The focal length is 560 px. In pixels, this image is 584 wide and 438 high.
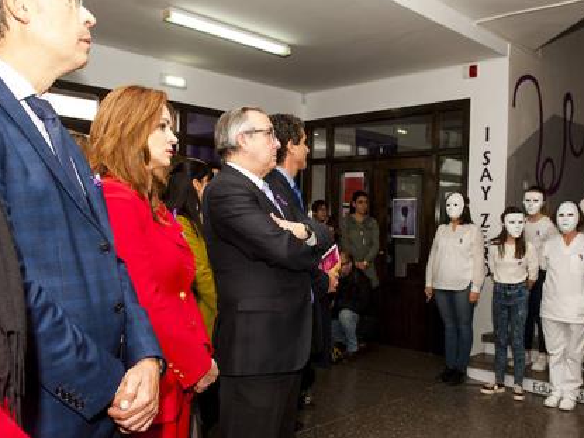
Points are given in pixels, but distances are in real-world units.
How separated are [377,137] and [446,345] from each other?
2723 mm

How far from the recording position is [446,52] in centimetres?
540

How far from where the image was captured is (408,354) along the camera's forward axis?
19.4 ft

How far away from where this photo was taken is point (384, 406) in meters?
4.10

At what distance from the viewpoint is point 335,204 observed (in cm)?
694

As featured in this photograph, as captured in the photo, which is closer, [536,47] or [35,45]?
[35,45]

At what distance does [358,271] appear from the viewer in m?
5.67

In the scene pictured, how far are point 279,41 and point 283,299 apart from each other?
153 inches

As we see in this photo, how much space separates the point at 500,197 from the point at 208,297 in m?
3.80

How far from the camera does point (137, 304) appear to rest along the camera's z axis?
3.96 feet

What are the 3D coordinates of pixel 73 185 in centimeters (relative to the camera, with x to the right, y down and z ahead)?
(-41, -6, 108)

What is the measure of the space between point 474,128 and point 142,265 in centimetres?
485

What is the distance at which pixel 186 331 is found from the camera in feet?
5.33

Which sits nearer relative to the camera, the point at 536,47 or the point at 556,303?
the point at 556,303

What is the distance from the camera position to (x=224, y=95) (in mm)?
6456

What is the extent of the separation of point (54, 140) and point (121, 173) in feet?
1.45

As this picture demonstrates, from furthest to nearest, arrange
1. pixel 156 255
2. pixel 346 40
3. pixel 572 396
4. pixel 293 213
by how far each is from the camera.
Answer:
1. pixel 346 40
2. pixel 572 396
3. pixel 293 213
4. pixel 156 255

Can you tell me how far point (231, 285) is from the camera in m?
1.99

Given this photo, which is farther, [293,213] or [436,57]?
[436,57]

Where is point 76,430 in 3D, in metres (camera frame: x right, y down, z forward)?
(-0.39, 0.39, 1.05)

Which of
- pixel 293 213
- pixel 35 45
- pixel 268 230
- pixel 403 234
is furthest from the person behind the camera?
pixel 403 234

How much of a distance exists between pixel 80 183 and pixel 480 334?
5102mm

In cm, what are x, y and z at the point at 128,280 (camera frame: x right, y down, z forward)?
(-35, 13, 122)
